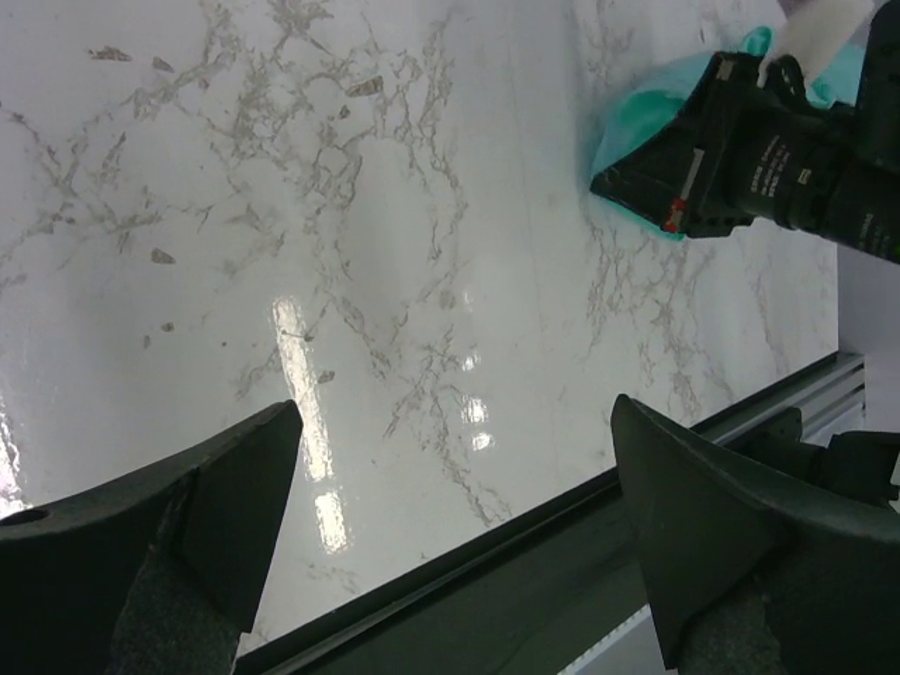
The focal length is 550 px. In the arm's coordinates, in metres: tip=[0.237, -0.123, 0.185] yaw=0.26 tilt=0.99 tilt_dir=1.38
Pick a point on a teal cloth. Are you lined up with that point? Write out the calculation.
Teal cloth: pixel (651, 106)
Spot straight below the gripper: (273, 367)
Error right in the picture ≈ 0.251 m
Error up in the picture ≈ 0.176 m
Picture right, in the arm's axes = (cos(yaw), sin(yaw)) = (cos(0.26), sin(0.26)) = (0.966, 0.257)
Picture up, in the arm's axes = (-sin(yaw), cos(yaw)) = (-0.257, 0.966)
Move = error right · picture right + error up · picture up = 0.251 · (0.966, 0.257) + 0.176 · (-0.257, 0.966) = (0.197, 0.235) m
New position = tip + move = (0.237, -0.123) + (0.197, 0.235) = (0.434, 0.112) m
Distance to move = √(0.197² + 0.235²) = 0.307 m
Lined up (within 0.02 m)? 0.307 ≥ 0.02, so no
